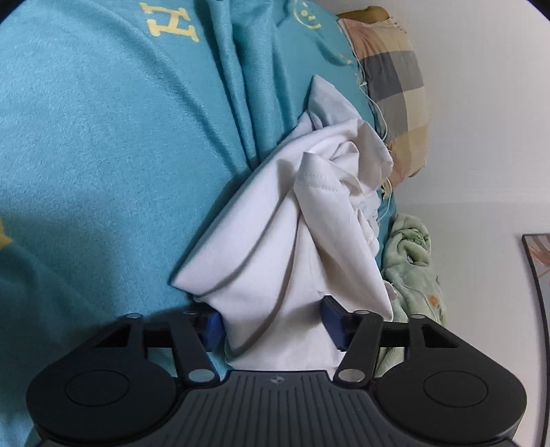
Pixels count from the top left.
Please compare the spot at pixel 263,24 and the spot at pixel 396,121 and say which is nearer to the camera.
spot at pixel 263,24
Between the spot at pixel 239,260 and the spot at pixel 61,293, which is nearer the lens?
spot at pixel 61,293
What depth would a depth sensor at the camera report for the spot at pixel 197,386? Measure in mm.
56
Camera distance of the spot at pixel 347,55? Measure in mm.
538
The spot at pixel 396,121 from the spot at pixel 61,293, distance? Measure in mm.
1047
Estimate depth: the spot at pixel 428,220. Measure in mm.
1272
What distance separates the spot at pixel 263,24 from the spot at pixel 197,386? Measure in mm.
250
